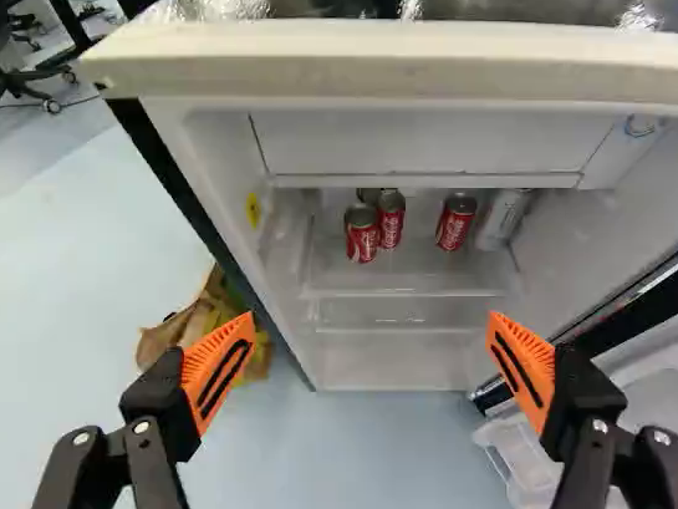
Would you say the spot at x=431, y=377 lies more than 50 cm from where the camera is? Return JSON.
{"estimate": true}
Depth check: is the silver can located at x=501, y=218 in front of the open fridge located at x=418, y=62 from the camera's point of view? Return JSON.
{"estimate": false}
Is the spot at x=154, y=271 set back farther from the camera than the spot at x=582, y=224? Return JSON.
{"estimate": true}
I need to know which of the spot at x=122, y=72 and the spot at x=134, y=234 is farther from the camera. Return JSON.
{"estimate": "spot at x=134, y=234"}
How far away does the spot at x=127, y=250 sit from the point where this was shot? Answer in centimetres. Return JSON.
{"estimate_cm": 114.9}
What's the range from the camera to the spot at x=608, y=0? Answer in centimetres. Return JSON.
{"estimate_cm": 18.8}
